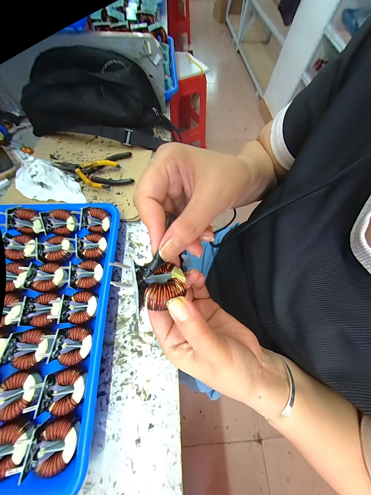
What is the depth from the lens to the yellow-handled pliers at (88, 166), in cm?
31.5
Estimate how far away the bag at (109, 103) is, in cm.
33.5
